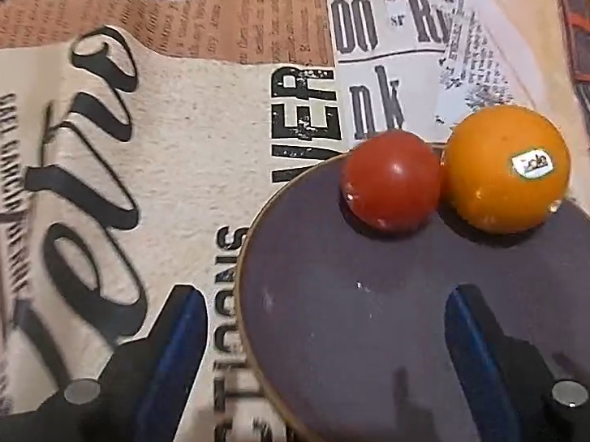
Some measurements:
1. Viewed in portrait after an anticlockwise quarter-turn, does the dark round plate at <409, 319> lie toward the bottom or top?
Top.
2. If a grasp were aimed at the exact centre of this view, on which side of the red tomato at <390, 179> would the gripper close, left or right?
Left.
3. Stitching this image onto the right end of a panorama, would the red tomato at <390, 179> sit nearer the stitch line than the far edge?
No.
